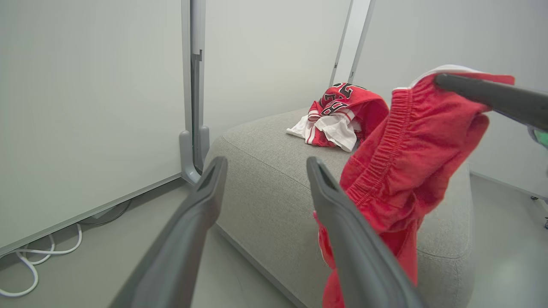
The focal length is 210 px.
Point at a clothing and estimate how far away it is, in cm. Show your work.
Position in the image: (349, 110)
Edges: (315, 144), (368, 90)
Span in the image = √((368 − 315)² + (144 − 90)²) = 76 px
Real span ≈ 14.8 cm
Distance from the camera = focal length × real span ÷ span in the image = 210 × 14.8 ÷ 76 = 40.9 cm
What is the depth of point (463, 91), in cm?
15.4
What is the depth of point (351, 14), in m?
1.24
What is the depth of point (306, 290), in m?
0.38
